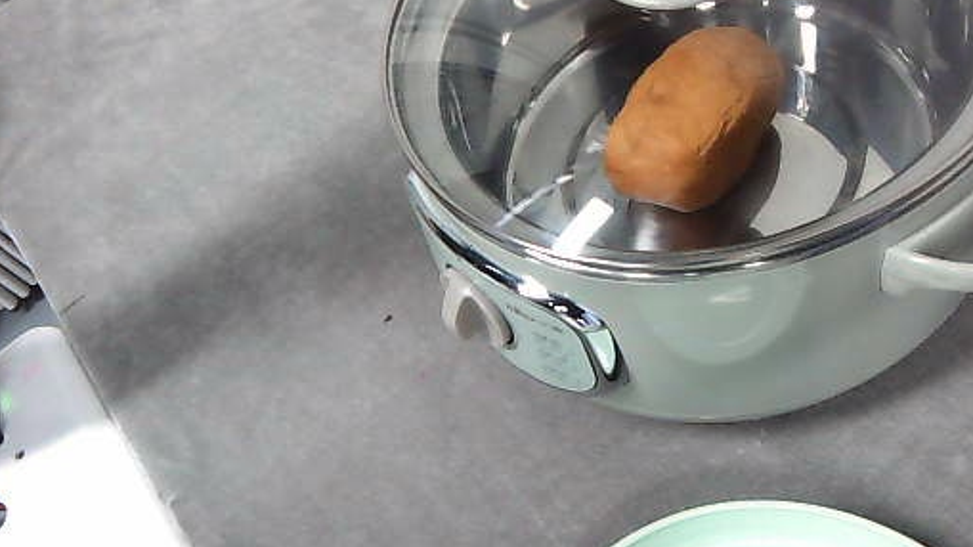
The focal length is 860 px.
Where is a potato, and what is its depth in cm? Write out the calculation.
Location: (689, 125)
Endpoints: (653, 202), (739, 29)
Size in the image = √((739 − 653)² + (202 − 29)²) = 193 px
Physical size ≈ 8.3 cm
Depth = focal length × physical size ÷ size in the image = 860 × 8.3 ÷ 193 = 37.0 cm
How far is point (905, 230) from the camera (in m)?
0.272
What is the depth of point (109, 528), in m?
0.457
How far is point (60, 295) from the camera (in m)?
0.538
